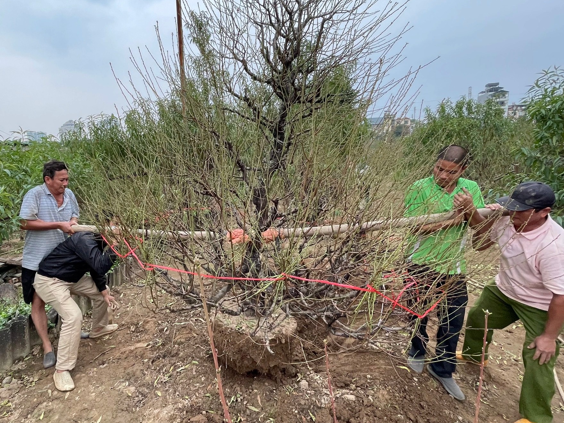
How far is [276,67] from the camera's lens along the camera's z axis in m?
2.36

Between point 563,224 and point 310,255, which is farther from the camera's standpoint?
point 563,224

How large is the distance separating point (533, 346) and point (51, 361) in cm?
337

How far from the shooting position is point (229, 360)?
2.05 m

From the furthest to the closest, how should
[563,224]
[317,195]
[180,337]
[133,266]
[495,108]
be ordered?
[495,108], [563,224], [180,337], [133,266], [317,195]

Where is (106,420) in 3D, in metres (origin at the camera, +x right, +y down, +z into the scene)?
(-1.14, 1.36, 1.84)

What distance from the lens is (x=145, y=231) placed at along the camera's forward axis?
1.80 metres

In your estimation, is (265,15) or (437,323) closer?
(265,15)

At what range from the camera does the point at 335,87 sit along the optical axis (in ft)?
8.15

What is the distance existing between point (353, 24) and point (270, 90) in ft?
2.29

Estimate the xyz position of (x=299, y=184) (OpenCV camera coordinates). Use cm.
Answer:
(9, -17, 213)

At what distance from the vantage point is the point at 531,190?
1983 mm

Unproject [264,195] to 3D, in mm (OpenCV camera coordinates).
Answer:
(-139, -101, 2193)

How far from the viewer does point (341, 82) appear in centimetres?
244

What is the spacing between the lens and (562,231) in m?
2.06

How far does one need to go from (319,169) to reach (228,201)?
0.60 m

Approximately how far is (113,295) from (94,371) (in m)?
1.49

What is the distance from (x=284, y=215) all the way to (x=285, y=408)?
1.21m

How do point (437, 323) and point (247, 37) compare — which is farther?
point (437, 323)

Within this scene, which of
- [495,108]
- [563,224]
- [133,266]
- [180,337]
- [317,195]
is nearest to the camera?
[317,195]

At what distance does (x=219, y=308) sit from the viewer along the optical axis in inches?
75.7

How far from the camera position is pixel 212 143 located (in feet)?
6.79

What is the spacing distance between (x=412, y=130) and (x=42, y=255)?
293 centimetres
